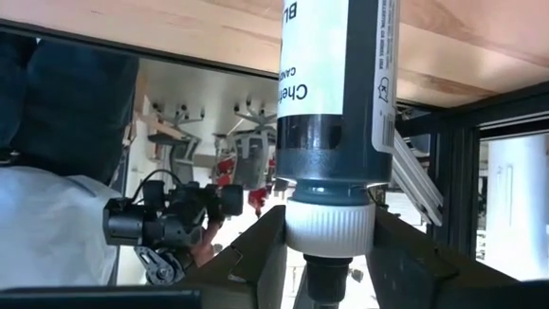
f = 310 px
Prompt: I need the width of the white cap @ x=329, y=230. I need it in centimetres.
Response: 1.4 centimetres.

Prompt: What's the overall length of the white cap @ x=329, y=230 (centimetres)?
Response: 2.5 centimetres.

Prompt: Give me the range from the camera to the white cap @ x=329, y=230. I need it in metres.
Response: 0.086 metres.

